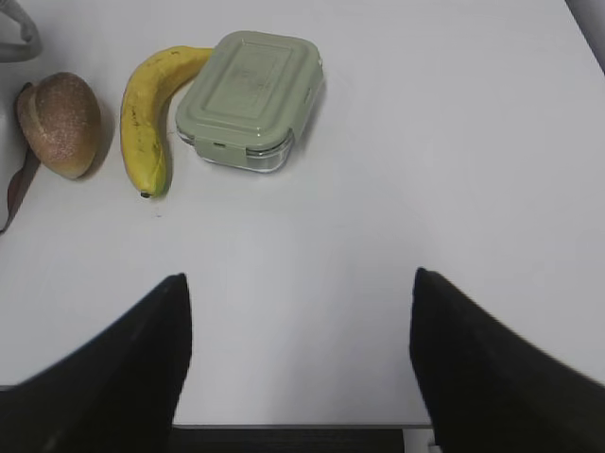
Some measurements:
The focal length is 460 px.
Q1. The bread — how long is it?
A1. 92mm

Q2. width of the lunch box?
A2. 110mm

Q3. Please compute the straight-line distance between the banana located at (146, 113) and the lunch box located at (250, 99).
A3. 106mm

